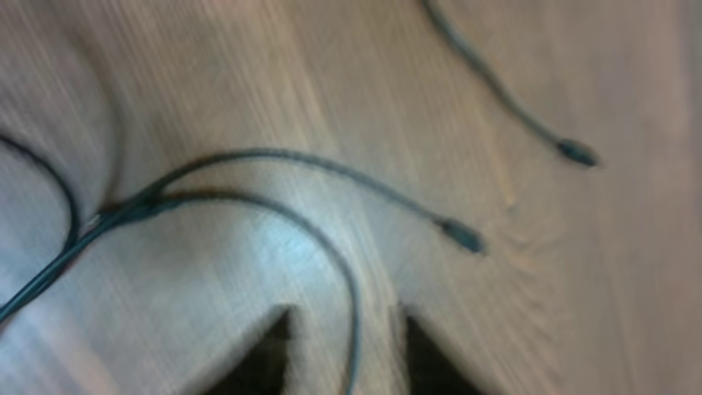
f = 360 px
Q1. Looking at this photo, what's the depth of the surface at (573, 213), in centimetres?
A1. 30.9

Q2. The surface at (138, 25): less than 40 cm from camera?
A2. yes

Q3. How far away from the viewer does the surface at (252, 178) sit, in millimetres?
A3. 201

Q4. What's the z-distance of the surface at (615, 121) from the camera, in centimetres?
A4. 32.0

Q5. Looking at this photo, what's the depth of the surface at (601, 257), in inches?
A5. 13.0

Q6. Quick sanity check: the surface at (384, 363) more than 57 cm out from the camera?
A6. no

